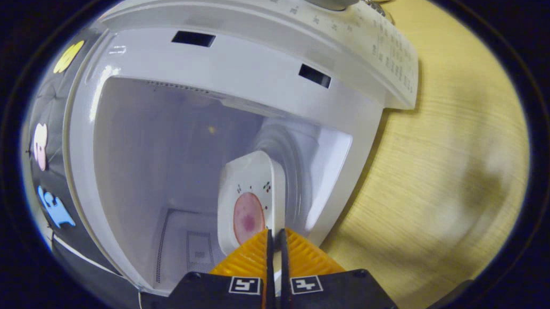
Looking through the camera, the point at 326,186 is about 0.148 m away.
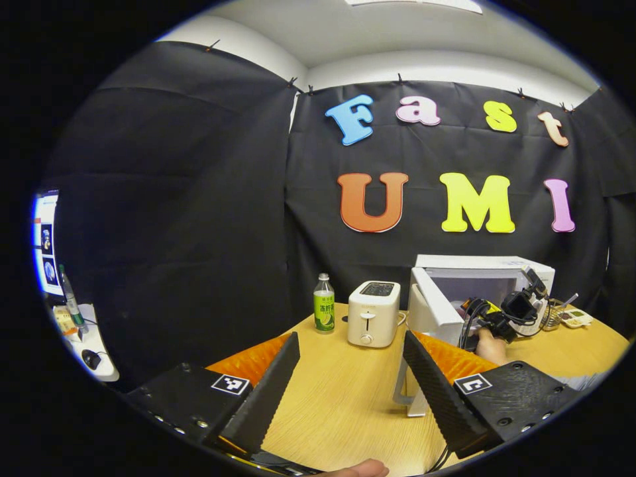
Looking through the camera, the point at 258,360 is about 0.103 m away.
